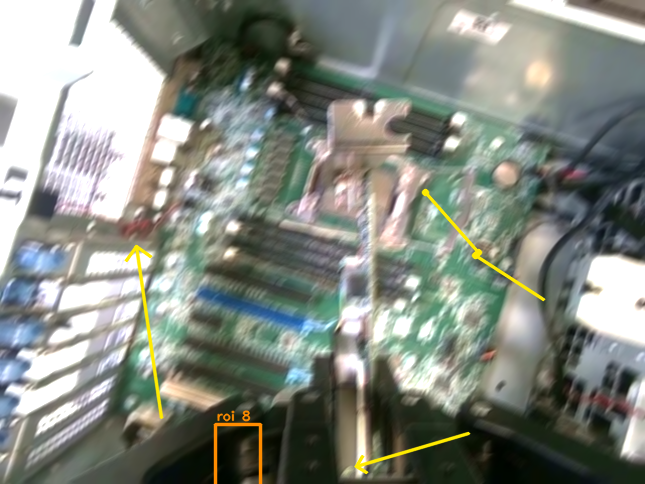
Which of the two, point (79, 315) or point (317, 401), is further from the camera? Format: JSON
{"value": "point (79, 315)"}
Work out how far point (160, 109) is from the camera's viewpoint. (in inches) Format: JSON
{"value_in": 11.8}
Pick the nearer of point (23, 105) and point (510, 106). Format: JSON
{"value": "point (23, 105)"}
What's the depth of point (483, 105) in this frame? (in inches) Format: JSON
{"value_in": 12.2}
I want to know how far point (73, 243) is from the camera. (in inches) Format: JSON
{"value_in": 8.7}
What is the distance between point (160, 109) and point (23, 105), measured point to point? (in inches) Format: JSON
{"value_in": 5.0}
